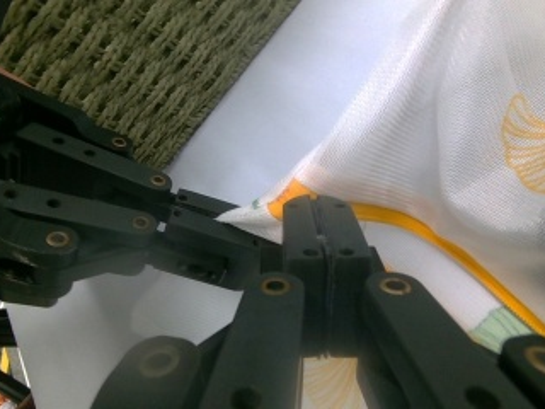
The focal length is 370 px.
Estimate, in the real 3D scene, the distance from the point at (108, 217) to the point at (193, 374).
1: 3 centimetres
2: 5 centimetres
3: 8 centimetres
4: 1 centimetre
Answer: 3
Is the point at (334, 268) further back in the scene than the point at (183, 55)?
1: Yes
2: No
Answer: 2
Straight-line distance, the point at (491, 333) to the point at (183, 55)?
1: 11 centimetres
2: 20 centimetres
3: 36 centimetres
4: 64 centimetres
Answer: 2
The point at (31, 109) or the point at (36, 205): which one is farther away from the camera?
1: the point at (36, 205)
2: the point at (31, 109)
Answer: 2
